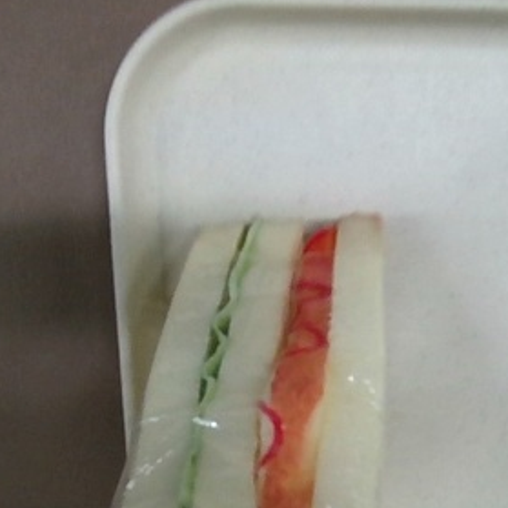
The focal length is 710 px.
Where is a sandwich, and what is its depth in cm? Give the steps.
Location: (250, 499)
Edges: (122, 486), (378, 502)
Apparent span = sqrt((378 - 122)^2 + (502 - 486)^2) = 256 px
Physical span: about 4.3 cm
Distance = focal length * physical span / apparent span = 710 * 4.3 / 256 = 11.9 cm
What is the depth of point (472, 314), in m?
0.194
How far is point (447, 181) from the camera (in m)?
0.185
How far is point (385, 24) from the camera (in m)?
0.177
